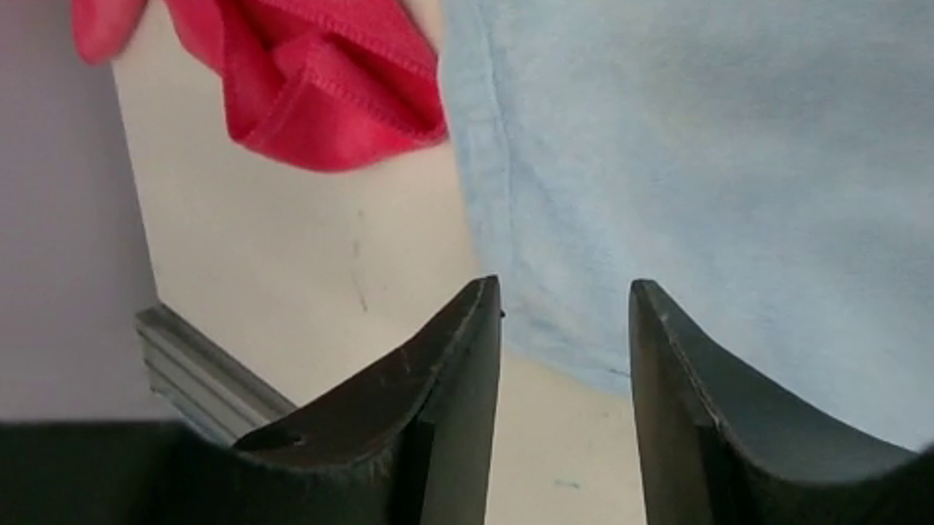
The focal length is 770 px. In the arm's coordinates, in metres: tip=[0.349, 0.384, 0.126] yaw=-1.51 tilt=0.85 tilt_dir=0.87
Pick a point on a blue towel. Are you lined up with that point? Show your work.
Blue towel: pixel (876, 133)
Going straight down, the gripper lands at: (795, 173)
Gap right in the image ≈ 0.022 m
Gap up in the image ≈ 0.016 m
Image right, in the arm's axes = (cos(yaw), sin(yaw)) = (cos(-1.51), sin(-1.51)) = (0.061, -0.998)
Image up, in the arm's axes = (-sin(yaw), cos(yaw)) = (0.998, 0.061)
Move = gap right × image right + gap up × image up = 0.022 × (0.061, -0.998) + 0.016 × (0.998, 0.061) = (0.017, -0.021) m
New position = tip + move = (0.349, 0.384) + (0.017, -0.021) = (0.366, 0.363) m
Distance to move = √(0.017² + (-0.021)²) = 0.027 m
Lined up (within 0.02 m)? 0.027 ≥ 0.02, so no
